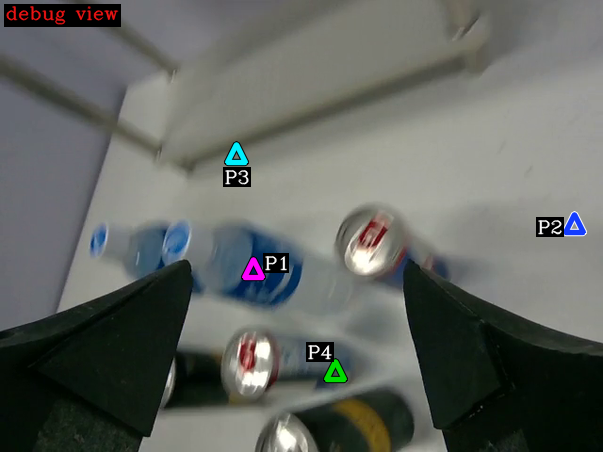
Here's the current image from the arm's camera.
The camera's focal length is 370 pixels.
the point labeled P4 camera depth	340 mm.
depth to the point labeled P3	584 mm.
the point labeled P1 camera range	279 mm.
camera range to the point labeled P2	307 mm.
